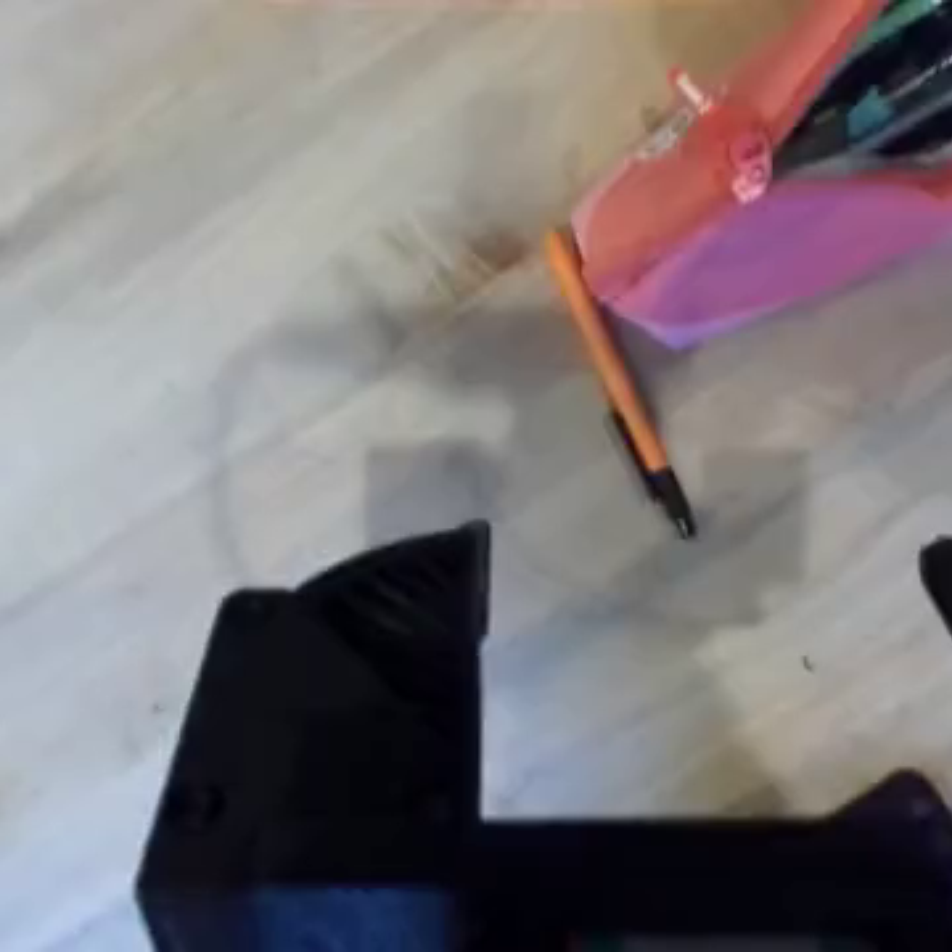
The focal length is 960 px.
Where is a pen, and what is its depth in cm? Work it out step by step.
Pixel: (630, 419)
Edges: (549, 236), (684, 538)
Apparent size = √((684 - 549)² + (538 - 236)²) = 331 px
Physical size ≈ 14.3 cm
Distance = focal length × physical size / apparent size = 960 × 14.3 / 331 = 41.5 cm
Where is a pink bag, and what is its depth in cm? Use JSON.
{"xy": [704, 260], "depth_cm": 35.4}
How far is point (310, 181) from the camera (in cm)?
41.3
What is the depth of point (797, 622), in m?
0.43
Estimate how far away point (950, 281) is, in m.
0.42
